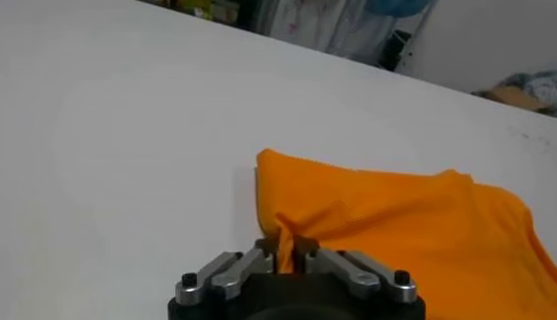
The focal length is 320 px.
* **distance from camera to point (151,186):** 9.3 inches.
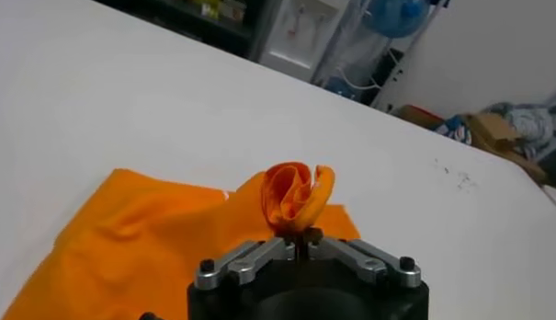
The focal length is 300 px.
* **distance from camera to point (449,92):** 81.1 inches.
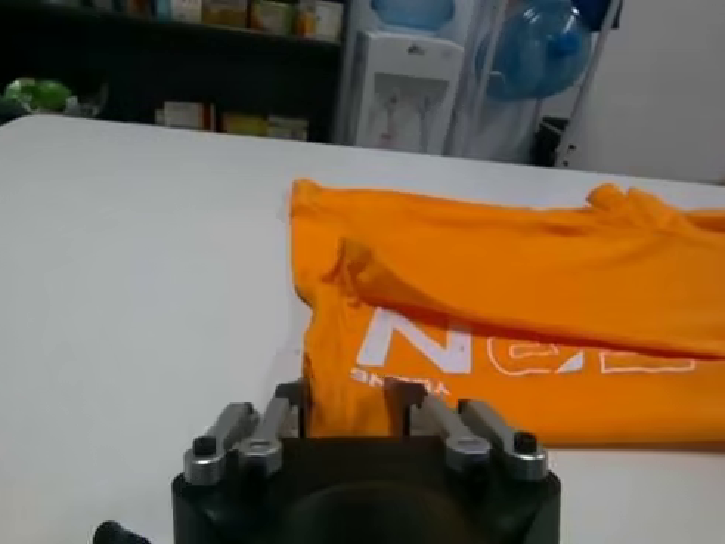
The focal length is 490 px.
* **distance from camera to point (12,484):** 6.4 inches.
